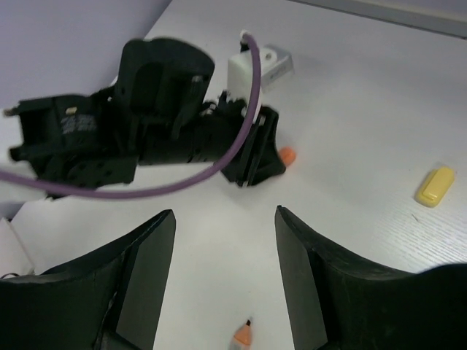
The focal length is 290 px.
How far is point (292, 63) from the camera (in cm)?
28.7
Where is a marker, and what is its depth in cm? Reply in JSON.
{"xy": [242, 338], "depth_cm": 35.7}
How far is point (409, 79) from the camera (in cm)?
38.5
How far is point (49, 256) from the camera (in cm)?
55.9
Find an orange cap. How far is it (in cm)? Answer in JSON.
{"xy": [287, 154], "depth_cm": 41.9}
